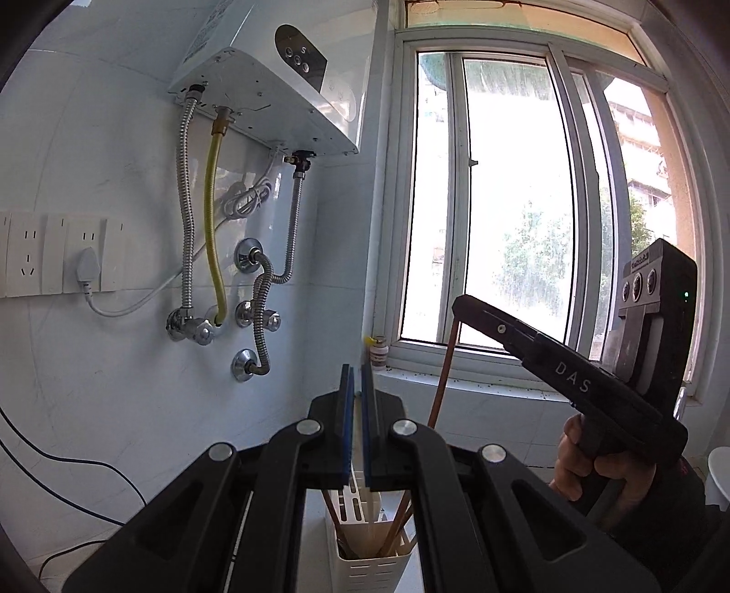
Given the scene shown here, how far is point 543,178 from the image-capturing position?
21.76 inches

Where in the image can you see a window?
[525,205]

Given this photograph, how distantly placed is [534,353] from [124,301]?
414mm

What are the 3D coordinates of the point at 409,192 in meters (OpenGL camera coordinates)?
(0.120, 0.281, -0.650)

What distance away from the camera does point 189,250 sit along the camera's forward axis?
32.8cm

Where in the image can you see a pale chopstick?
[357,439]

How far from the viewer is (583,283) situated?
1.620 ft

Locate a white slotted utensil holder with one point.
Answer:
[365, 561]

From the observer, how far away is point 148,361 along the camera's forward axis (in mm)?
306

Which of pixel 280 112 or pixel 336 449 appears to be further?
pixel 280 112

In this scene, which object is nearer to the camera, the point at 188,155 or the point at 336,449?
the point at 336,449

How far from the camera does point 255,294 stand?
436 mm

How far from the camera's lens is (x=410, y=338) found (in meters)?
0.702

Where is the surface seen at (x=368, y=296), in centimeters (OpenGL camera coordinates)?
(1.7, 2.2, -65.2)

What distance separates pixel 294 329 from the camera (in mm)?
648

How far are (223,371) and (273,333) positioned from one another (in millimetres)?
151

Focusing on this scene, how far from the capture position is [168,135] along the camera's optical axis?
26.6 centimetres

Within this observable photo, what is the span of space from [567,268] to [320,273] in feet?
2.025

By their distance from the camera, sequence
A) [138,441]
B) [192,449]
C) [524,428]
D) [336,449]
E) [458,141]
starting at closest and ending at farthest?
[336,449] → [138,441] → [192,449] → [524,428] → [458,141]

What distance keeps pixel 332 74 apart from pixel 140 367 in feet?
1.712

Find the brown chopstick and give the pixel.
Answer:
(445, 374)
